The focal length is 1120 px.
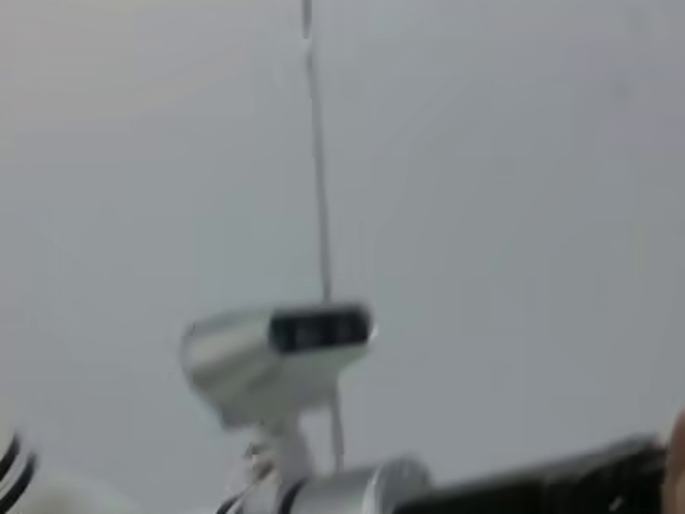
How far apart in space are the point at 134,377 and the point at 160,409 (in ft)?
0.09

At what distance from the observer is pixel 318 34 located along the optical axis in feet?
2.66

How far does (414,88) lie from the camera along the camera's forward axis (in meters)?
0.82

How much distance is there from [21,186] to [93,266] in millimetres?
72

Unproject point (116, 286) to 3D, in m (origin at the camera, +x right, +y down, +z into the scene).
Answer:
(-0.156, 0.020, 0.783)

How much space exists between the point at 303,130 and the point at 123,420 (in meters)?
0.24

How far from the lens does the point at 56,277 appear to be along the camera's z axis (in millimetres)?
777

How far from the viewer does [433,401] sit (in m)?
0.81

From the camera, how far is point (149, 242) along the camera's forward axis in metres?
0.79

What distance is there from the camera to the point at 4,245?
77.3 centimetres

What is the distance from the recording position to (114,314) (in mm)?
782

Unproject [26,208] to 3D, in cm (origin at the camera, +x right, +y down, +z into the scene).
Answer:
(-21.4, -3.3, 77.6)

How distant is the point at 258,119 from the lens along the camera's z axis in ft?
2.63

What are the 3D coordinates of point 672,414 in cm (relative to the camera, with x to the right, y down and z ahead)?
(24.8, 11.8, 83.8)

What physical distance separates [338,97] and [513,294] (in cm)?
19.3

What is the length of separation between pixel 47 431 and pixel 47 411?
0.54 inches

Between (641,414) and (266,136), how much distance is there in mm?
346

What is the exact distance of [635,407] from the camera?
2.738 feet
